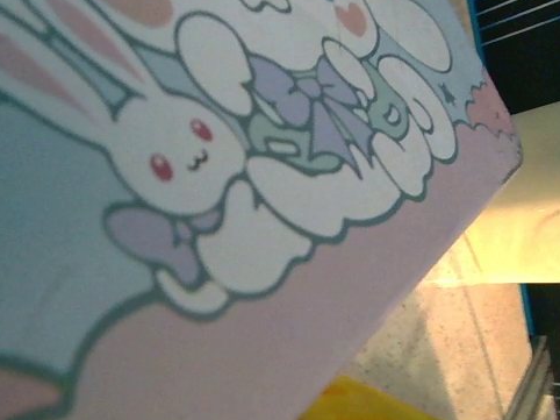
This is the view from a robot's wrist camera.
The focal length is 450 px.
how far away is point 469,248 from the camera in this shot
A rough figure will do.
=> 40 centimetres
Tell me how far into the scene point 535,82 sits, measured from the camera. A rough figure will do.
=> 54 centimetres
Give me the range from the camera to point 416,396. A rough figure will do.
=> 28 centimetres
depth check: point 385,363 vs point 466,351, which is farther
=> Point 466,351
Tell me the distance from the viewpoint to point 411,392. A rough figure will do.
=> 28 centimetres
